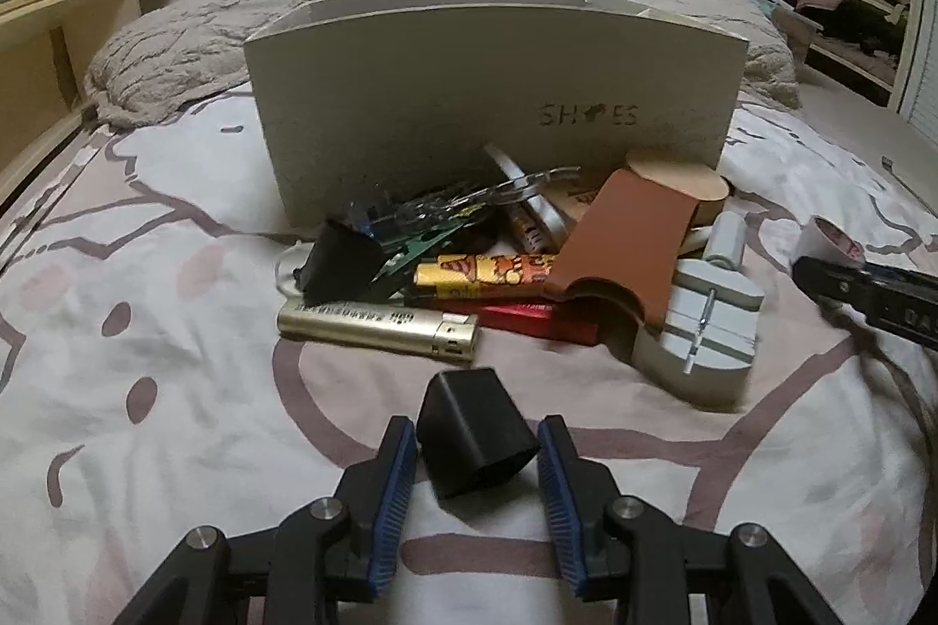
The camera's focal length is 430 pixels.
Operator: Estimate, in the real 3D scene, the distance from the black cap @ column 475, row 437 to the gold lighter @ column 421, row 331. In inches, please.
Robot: About 2.3 inches.
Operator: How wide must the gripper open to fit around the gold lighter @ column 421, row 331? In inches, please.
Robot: About 0.6 inches.
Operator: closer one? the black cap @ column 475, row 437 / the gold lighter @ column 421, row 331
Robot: The black cap.
